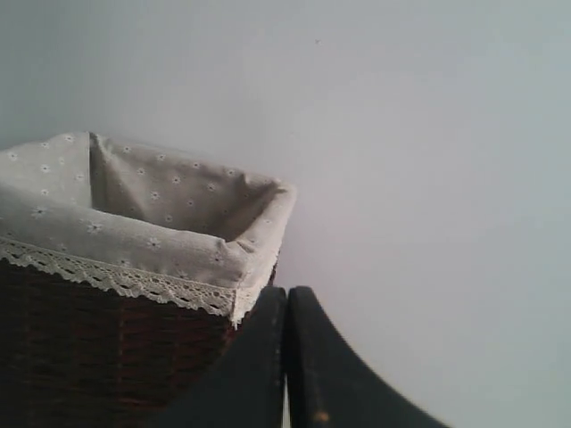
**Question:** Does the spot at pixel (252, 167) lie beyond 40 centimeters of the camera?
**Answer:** Yes.

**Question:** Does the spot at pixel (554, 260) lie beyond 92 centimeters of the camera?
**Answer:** No.

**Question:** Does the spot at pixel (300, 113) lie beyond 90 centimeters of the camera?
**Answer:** No.

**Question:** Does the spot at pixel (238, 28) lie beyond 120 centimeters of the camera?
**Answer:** No.

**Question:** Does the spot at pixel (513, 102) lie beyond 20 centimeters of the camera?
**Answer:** Yes.

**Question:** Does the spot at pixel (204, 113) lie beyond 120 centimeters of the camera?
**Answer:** No.

